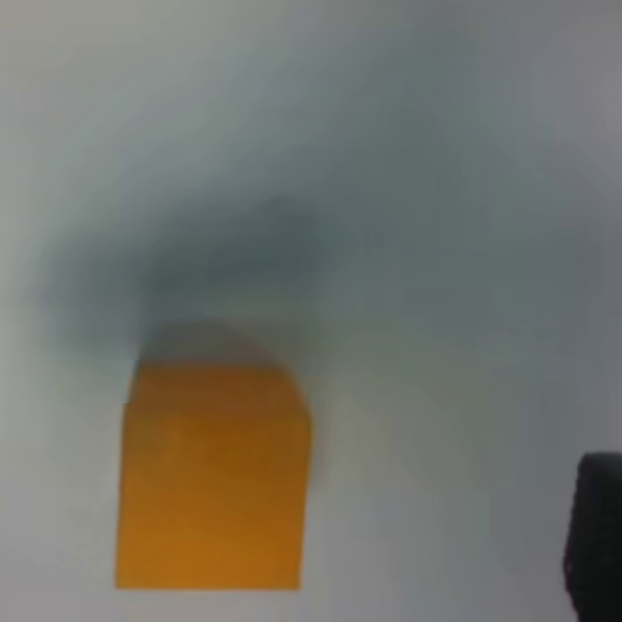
Is the gap between the fingertips and the orange block at (213, 470) smaller than 11cm?
yep
